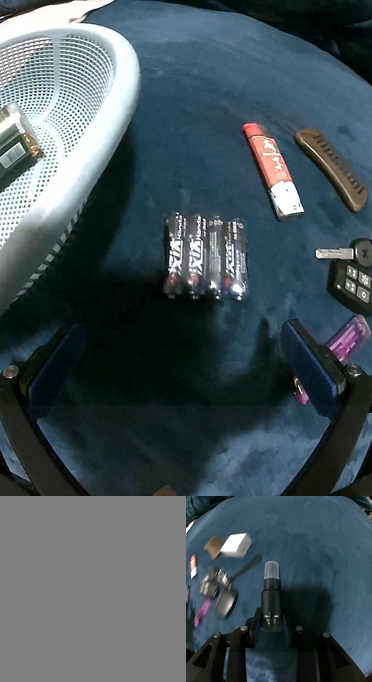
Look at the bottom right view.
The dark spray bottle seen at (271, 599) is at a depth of 4.1 inches.
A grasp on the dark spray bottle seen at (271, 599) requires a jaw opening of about 0.9 inches.
